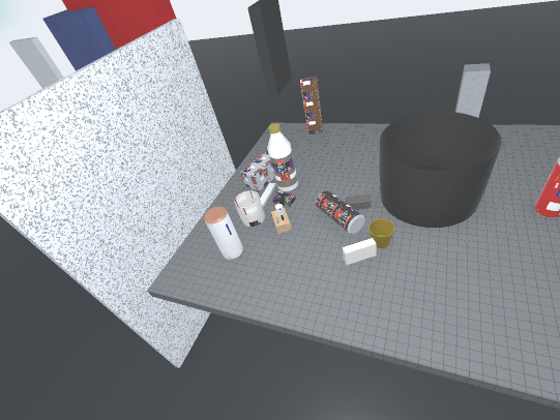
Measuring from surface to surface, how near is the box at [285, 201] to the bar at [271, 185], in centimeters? 2.3
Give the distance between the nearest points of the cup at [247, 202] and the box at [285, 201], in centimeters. 4.2
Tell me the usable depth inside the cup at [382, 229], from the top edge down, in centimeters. 4.4
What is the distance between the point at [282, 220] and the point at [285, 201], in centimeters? 8.8
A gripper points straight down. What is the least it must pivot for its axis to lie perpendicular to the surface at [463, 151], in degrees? 88
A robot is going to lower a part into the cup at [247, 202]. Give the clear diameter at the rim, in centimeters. 6.4
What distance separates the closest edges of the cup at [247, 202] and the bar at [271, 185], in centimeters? 1.5
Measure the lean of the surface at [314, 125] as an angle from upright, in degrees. 0
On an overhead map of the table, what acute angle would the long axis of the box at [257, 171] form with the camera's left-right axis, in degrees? 49
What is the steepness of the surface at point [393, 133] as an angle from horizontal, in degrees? 90
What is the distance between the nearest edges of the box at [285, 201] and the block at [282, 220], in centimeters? 3.1
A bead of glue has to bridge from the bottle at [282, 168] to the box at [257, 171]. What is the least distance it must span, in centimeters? 2.7
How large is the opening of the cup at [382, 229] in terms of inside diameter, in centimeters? 5.2
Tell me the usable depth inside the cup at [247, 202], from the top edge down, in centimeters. 6.2
